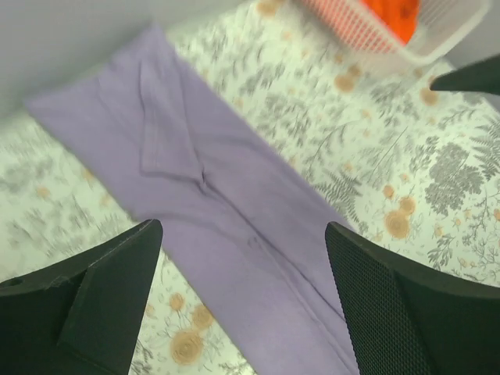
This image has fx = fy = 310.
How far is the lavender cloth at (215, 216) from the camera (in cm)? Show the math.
True span ≈ 21.4 cm
Opposite edges: (171, 255), (280, 160)
Span in pixels = √((280 - 171)² + (255 - 160)²) = 145 px
Distance = focal length · true span / span in pixels = 310 · 21.4 / 145 = 45.8 cm
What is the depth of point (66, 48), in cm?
39.2
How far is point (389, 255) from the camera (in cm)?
9.8
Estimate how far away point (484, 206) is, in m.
0.540
